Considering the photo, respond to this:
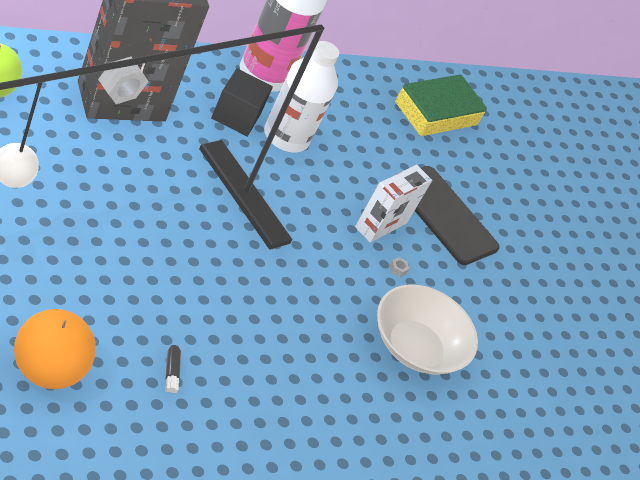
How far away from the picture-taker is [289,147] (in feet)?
5.688

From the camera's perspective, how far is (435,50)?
243.2 cm

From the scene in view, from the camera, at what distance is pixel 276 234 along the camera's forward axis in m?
1.625

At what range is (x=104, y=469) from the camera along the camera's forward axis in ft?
4.467

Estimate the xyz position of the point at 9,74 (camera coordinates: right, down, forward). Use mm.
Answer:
(-345, -184, 1593)

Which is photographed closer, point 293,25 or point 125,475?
point 125,475

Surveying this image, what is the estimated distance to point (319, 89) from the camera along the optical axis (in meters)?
1.669

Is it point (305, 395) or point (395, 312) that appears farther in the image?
point (395, 312)

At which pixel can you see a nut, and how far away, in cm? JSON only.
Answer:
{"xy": [398, 270], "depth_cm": 165.9}

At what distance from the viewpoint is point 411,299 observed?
1619 mm

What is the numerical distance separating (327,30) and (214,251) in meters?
0.825

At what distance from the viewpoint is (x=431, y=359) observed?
1.593m

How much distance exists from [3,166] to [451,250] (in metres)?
0.591

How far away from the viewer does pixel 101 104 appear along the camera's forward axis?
1645mm

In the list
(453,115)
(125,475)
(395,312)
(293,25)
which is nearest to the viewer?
(125,475)

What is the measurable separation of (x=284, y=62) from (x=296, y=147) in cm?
11.2

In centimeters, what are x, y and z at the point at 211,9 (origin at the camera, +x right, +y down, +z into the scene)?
(-16.8, -35.7, 222.3)

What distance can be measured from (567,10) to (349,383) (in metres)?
1.125
